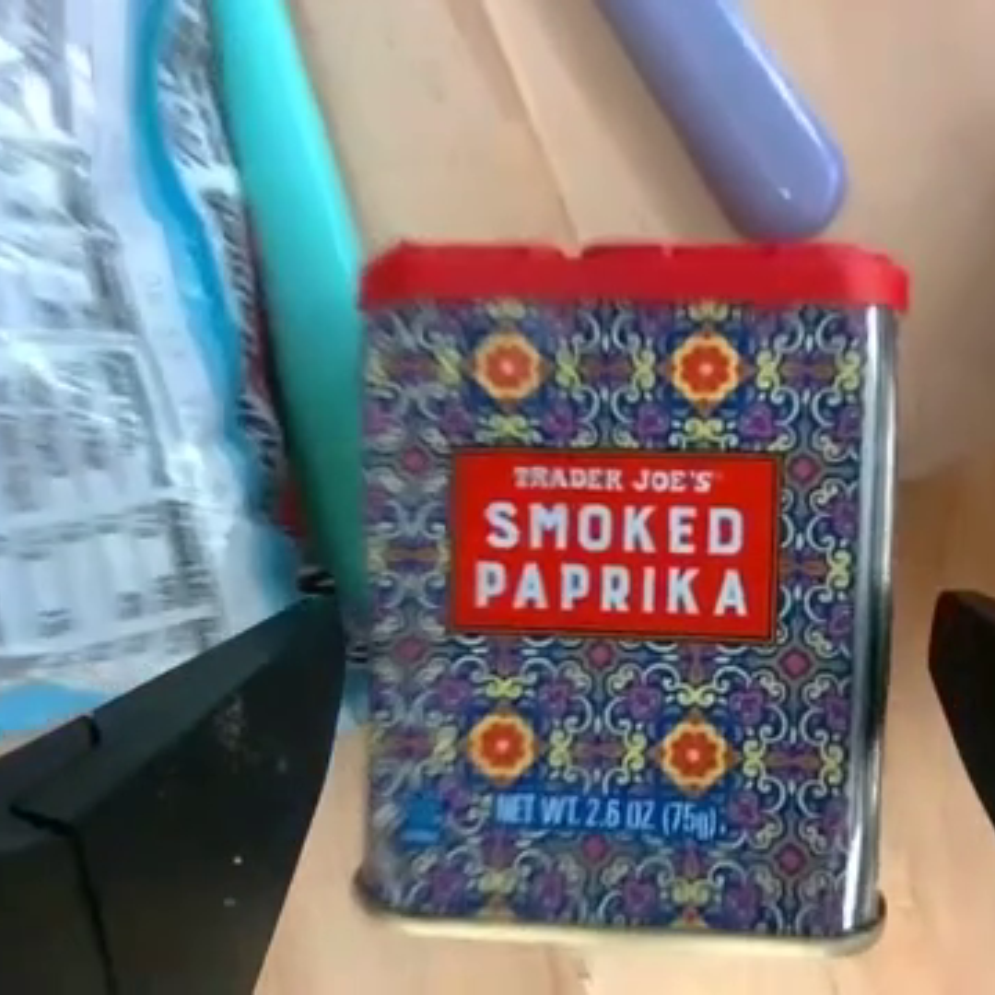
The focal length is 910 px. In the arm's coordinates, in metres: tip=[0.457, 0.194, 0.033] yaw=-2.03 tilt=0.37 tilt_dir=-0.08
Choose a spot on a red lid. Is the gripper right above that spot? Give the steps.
Red lid: at (808, 272)
Spot straight below the gripper: (662, 644)
Error right in the picture ≈ 0.016 m
Error up in the picture ≈ 0.042 m
Picture right, in the arm's axes = (cos(yaw), sin(yaw)) = (cos(-2.03), sin(-2.03)) = (-0.443, -0.896)
Picture up, in the arm's axes = (-sin(yaw), cos(yaw)) = (0.896, -0.443)
Move = error right × picture right + error up × picture up = 0.016 × (-0.443, -0.896) + 0.042 × (0.896, -0.443) = (0.031, -0.033) m
Goal = tip + move = (0.457, 0.194) + (0.031, -0.033) = (0.488, 0.161) m
Distance to move = √(0.031² + (-0.033)²) = 0.045 m
Lined up (within 0.02 m)? 0.045 ≥ 0.02, so no
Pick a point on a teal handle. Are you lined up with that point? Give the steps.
Teal handle: at (310, 250)
Spot straight below the gripper: (662, 644)
Error right in the picture ≈ -0.056 m
Error up in the picture ≈ 0.055 m
Picture right, in the arm's axes = (cos(yaw), sin(yaw)) = (cos(-2.03), sin(-2.03)) = (-0.443, -0.896)
Picture up, in the arm's axes = (-sin(yaw), cos(yaw)) = (0.896, -0.443)
Move = error right × picture right + error up × picture up = -0.056 × (-0.443, -0.896) + 0.055 × (0.896, -0.443) = (0.074, 0.026) m
Goal = tip + move = (0.457, 0.194) + (0.074, 0.026) = (0.531, 0.220) m
Distance to move = √(0.074² + 0.026²) = 0.078 m
Lined up (within 0.02 m)? 0.078 ≥ 0.02, so no
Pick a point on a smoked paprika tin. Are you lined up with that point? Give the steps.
Smoked paprika tin: at (628, 399)
Spot straight below the gripper: (662, 644)
Error right in the picture ≈ -0.004 m
Error up in the picture ≈ 0.028 m
Picture right, in the arm's axes = (cos(yaw), sin(yaw)) = (cos(-2.03), sin(-2.03)) = (-0.443, -0.896)
Picture up, in the arm's axes = (-sin(yaw), cos(yaw)) = (0.896, -0.443)
Move = error right × picture right + error up × picture up = -0.004 × (-0.443, -0.896) + 0.028 × (0.896, -0.443) = (0.027, -0.009) m
Goal = tip + move = (0.457, 0.194) + (0.027, -0.009) = (0.484, 0.185) m
Distance to move = √(0.027² + (-0.009)²) = 0.028 m
Lined up (within 0.02 m)? 0.028 ≥ 0.02, so no
